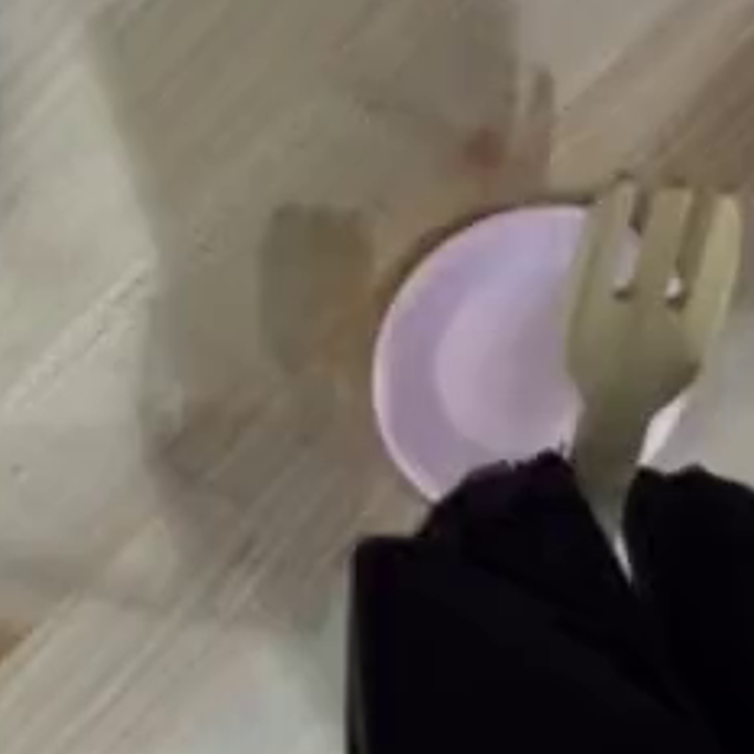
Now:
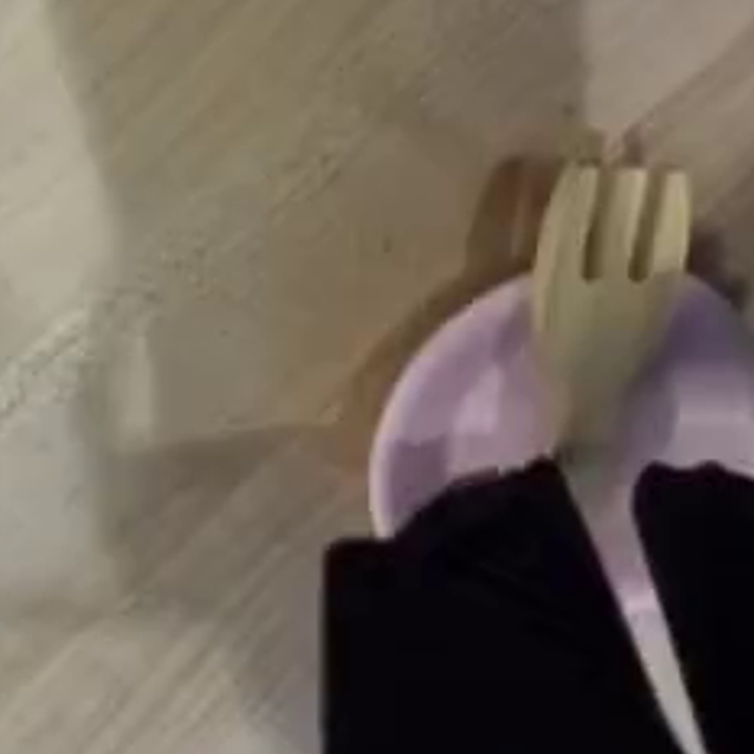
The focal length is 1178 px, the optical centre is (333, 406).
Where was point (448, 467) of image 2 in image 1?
[438, 390]
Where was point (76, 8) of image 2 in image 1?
[141, 31]
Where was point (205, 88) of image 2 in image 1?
[236, 87]
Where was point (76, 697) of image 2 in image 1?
[148, 578]
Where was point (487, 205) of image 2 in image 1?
[454, 172]
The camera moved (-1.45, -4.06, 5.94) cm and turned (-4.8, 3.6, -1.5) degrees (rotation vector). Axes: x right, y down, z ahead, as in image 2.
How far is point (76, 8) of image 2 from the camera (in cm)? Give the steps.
In image 1: (141, 31)
Lens distortion: small
Corrected for the turn = (141, 31) rotated by (4.8, -3.6, 1.5) degrees = (68, -93)
Parallax in y = -93 - 8 = -101 px
Pixels from centre = -93 - 406 = -499 px
Depth = (focal length * move down - pixels from centre * move ahead) / parallax = (1178 * (-4.06) - (-499) * 5.94) / (-101) = (-4782.68 - (-2964.06)) / (-101) = -1818.62 / (-101) = 18.0 cm
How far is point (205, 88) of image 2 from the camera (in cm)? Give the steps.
In image 1: (236, 87)
Lens distortion: small
Corrected for the turn = (236, 87) rotated by (4.8, -3.6, 1.5) degrees = (167, -28)
Parallax in y = -28 - 88 = -116 px
Pixels from centre = -28 - 406 = -434 px
Depth = (focal length * move down - pixels from centre * move ahead) / parallax = (1178 * (-4.06) - (-434) * 5.94) / (-116) = (-4782.68 - (-2577.96)) / (-116) = -2204.72 / (-116) = 19.0 cm
